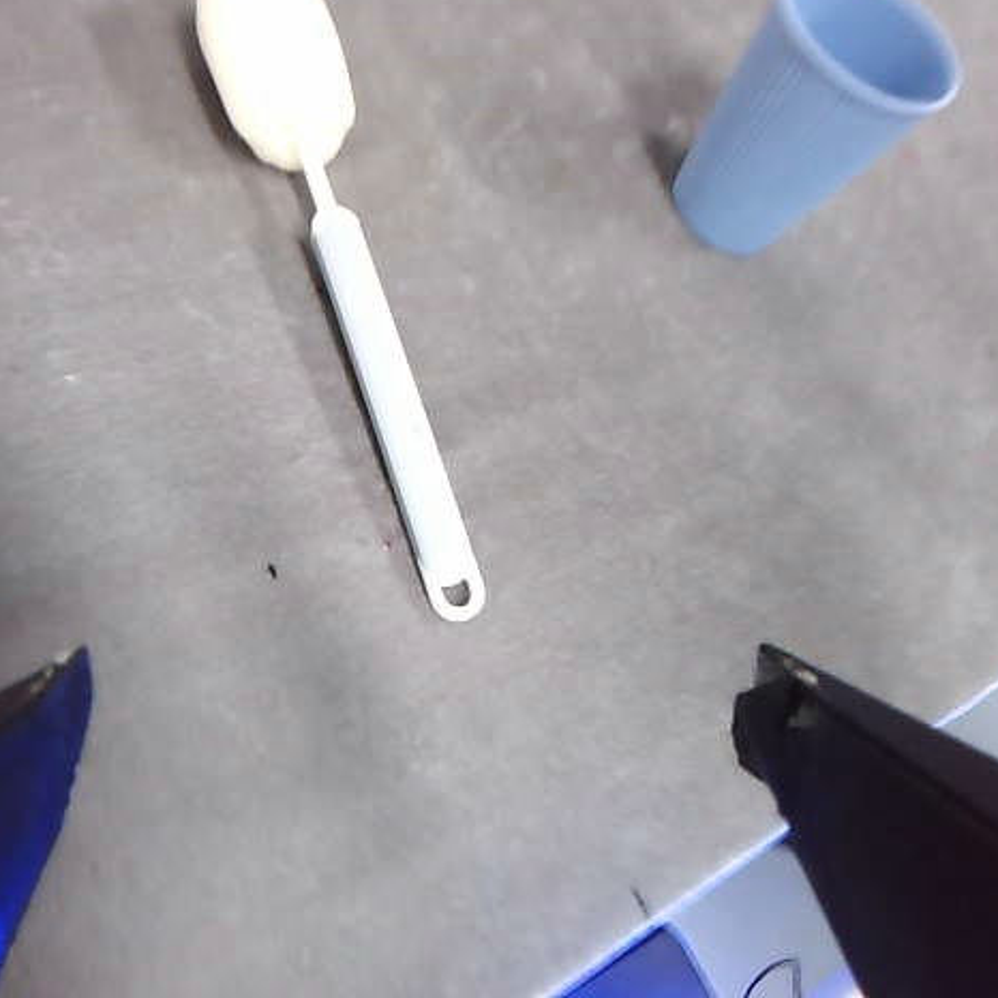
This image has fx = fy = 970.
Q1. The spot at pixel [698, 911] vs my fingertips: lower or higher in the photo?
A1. lower

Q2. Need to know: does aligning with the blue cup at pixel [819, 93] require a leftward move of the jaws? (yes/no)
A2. no

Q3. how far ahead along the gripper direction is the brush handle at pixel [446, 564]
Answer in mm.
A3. about 201mm

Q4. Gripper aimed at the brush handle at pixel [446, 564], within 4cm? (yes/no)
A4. no

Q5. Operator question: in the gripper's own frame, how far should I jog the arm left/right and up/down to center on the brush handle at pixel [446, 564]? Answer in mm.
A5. 7mm right, then 73mm down

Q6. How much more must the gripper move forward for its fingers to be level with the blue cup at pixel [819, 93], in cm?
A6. about 29.7cm

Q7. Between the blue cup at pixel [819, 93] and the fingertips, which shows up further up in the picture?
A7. the blue cup at pixel [819, 93]

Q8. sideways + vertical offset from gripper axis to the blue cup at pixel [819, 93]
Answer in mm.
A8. 150mm right, then 81mm up

